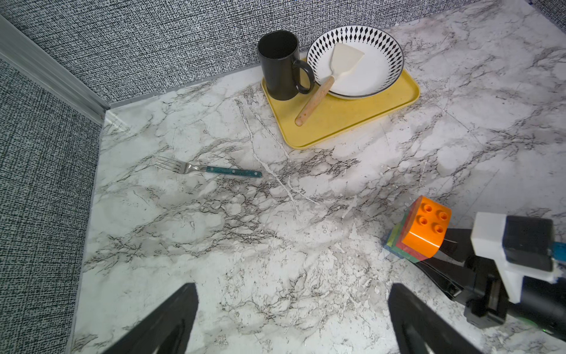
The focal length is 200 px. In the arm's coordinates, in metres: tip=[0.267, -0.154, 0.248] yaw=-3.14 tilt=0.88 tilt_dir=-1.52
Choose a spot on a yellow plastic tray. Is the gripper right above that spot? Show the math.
Yellow plastic tray: pixel (339, 114)
Where the gripper would land: (299, 278)
Error right in the picture ≈ 0.091 m
Error up in the picture ≈ 0.292 m
Picture right, in the arm's axes = (cos(yaw), sin(yaw)) = (cos(-3.14), sin(-3.14)) = (-1.000, -0.002)
Picture up, in the arm's axes = (-sin(yaw), cos(yaw)) = (0.002, -1.000)
Move = error right × picture right + error up × picture up = 0.091 × (-1.000, -0.002) + 0.292 × (0.002, -1.000) = (-0.090, -0.292) m
Goal = tip + move = (0.267, -0.154) + (-0.090, -0.292) = (0.177, -0.446) m
Distance to move = √((-0.090)² + (-0.292)²) = 0.306 m
Lined up (within 0.02 m)? 0.306 ≥ 0.02, so no
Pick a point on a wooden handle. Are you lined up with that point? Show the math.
Wooden handle: pixel (319, 95)
Where the gripper would land: (299, 278)
Error right in the picture ≈ 0.042 m
Error up in the picture ≈ 0.267 m
Picture right, in the arm's axes = (cos(yaw), sin(yaw)) = (cos(-3.14), sin(-3.14)) = (-1.000, -0.002)
Picture up, in the arm's axes = (-sin(yaw), cos(yaw)) = (0.002, -1.000)
Move = error right × picture right + error up × picture up = 0.042 × (-1.000, -0.002) + 0.267 × (0.002, -1.000) = (-0.041, -0.267) m
Goal = tip + move = (0.267, -0.154) + (-0.041, -0.267) = (0.226, -0.421) m
Distance to move = √((-0.041)² + (-0.267)²) = 0.270 m
Lined up (within 0.02 m)? 0.270 ≥ 0.02, so no
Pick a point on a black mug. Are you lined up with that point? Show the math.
Black mug: pixel (278, 46)
Where the gripper would land: (299, 278)
Error right in the picture ≈ -0.032 m
Error up in the picture ≈ 0.408 m
Picture right, in the arm's axes = (cos(yaw), sin(yaw)) = (cos(-3.14), sin(-3.14)) = (-1.000, -0.002)
Picture up, in the arm's axes = (-sin(yaw), cos(yaw)) = (0.002, -1.000)
Move = error right × picture right + error up × picture up = -0.032 × (-1.000, -0.002) + 0.408 × (0.002, -1.000) = (0.033, -0.408) m
Goal = tip + move = (0.267, -0.154) + (0.033, -0.408) = (0.300, -0.562) m
Distance to move = √(0.033² + (-0.408)²) = 0.409 m
Lined up (within 0.02 m)? 0.409 ≥ 0.02, so no
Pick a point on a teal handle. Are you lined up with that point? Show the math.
Teal handle: pixel (215, 170)
Where the gripper would land: (299, 278)
Error right in the picture ≈ -0.160 m
Error up in the picture ≈ 0.180 m
Picture right, in the arm's axes = (cos(yaw), sin(yaw)) = (cos(-3.14), sin(-3.14)) = (-1.000, -0.002)
Picture up, in the arm's axes = (-sin(yaw), cos(yaw)) = (0.002, -1.000)
Move = error right × picture right + error up × picture up = -0.160 × (-1.000, -0.002) + 0.180 × (0.002, -1.000) = (0.160, -0.180) m
Goal = tip + move = (0.267, -0.154) + (0.160, -0.180) = (0.427, -0.334) m
Distance to move = √(0.160² + (-0.180)²) = 0.241 m
Lined up (within 0.02 m)? 0.241 ≥ 0.02, so no
